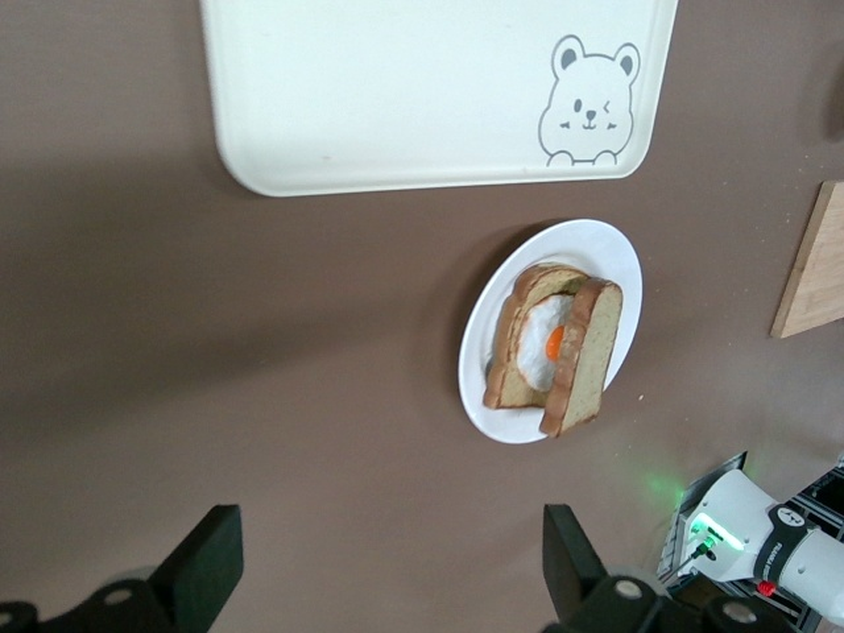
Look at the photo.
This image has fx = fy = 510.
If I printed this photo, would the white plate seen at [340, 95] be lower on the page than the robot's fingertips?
No.
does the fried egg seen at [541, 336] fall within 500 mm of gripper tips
yes
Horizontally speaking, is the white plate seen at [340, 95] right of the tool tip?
no
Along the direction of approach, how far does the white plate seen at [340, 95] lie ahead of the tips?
Only counting the approach direction, the white plate seen at [340, 95] is forward of the fingertip plane by 0.176 m.
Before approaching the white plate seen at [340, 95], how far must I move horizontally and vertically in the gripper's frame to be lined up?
In the end effector's frame, pointing the fingers straight at the white plate seen at [340, 95] calls for a shift of 0.044 m left and 0.192 m up.
